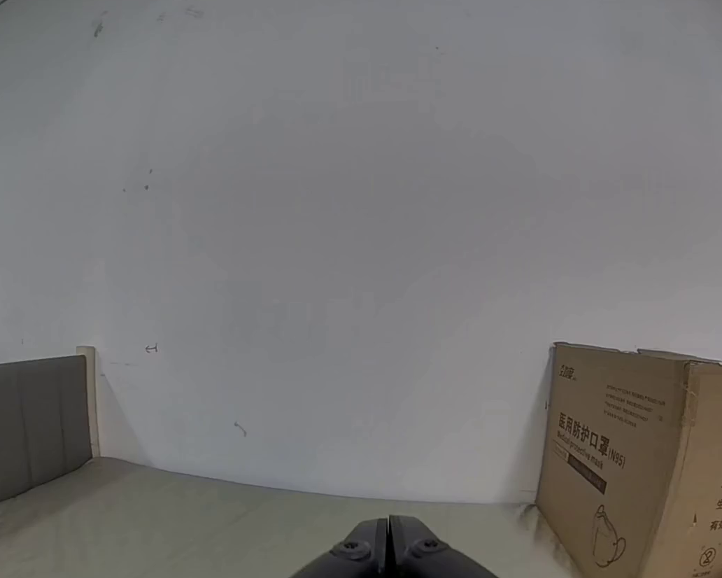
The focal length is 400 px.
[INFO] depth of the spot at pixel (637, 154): 3.6 feet.
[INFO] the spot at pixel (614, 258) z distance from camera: 3.5 feet.
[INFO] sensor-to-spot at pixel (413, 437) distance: 3.6 feet.
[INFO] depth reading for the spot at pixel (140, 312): 4.0 feet.
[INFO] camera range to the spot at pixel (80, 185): 4.3 feet.
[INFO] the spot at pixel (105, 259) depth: 4.1 feet.
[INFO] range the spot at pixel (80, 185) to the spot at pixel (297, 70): 3.1 feet.
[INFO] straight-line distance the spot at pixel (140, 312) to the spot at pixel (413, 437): 3.2 feet.
